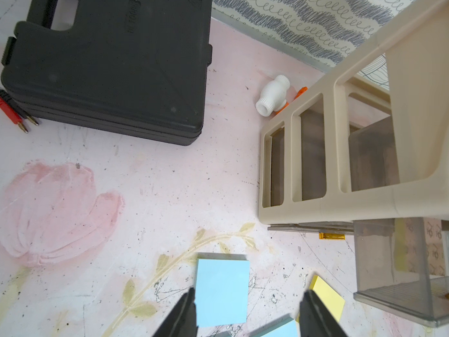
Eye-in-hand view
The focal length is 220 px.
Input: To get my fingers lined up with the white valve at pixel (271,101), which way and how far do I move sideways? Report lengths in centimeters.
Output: Right by 3.8 centimeters.
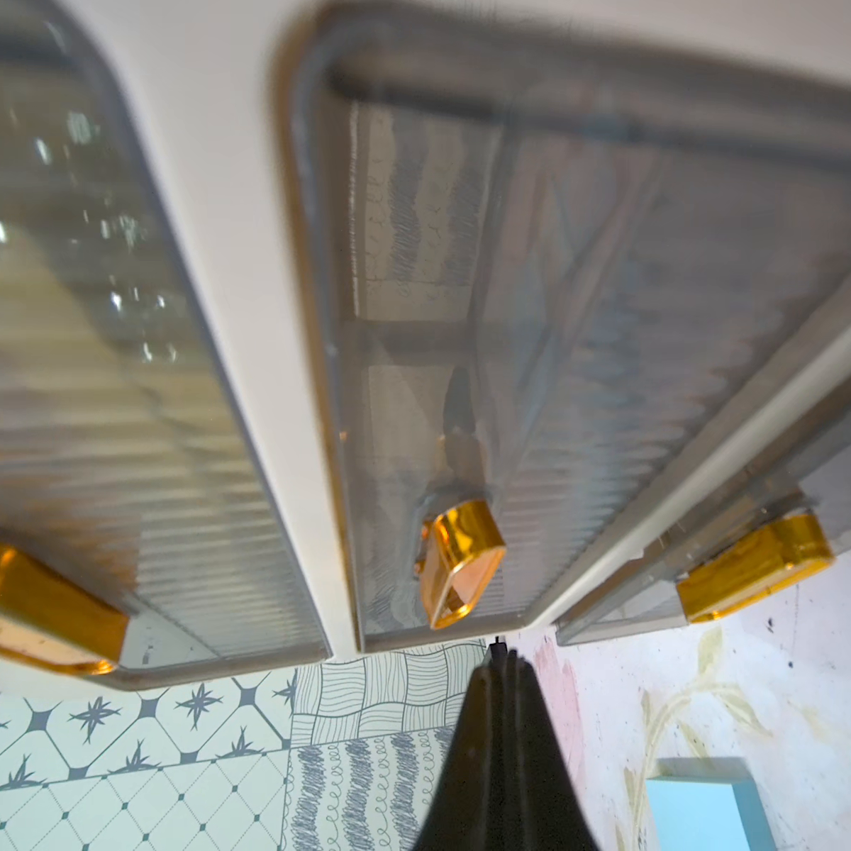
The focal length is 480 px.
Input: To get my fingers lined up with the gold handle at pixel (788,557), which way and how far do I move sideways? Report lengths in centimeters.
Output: Right by 6.4 centimeters.
